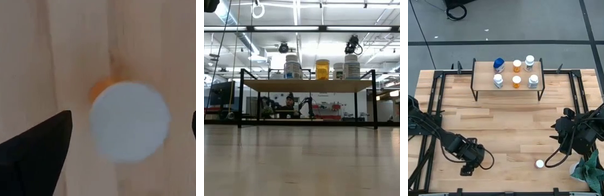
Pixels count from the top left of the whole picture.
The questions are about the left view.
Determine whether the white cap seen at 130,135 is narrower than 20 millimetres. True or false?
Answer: False.
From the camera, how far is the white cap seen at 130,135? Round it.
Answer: 11 centimetres.
